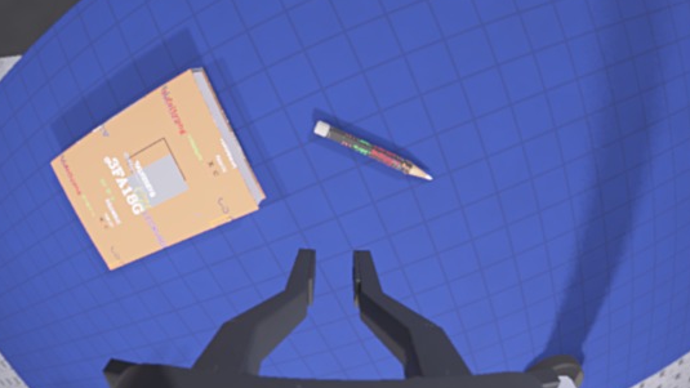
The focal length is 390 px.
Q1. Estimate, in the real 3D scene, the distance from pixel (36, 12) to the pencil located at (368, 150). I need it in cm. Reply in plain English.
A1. It's about 82.9 cm.

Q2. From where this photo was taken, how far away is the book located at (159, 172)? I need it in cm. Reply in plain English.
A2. I'd say 29.9 cm.

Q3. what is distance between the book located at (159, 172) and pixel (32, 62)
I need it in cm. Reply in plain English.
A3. It's about 20.0 cm.

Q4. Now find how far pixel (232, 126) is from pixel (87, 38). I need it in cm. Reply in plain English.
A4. Approximately 17.2 cm.

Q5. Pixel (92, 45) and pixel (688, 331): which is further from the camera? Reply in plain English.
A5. Pixel (688, 331), by depth.

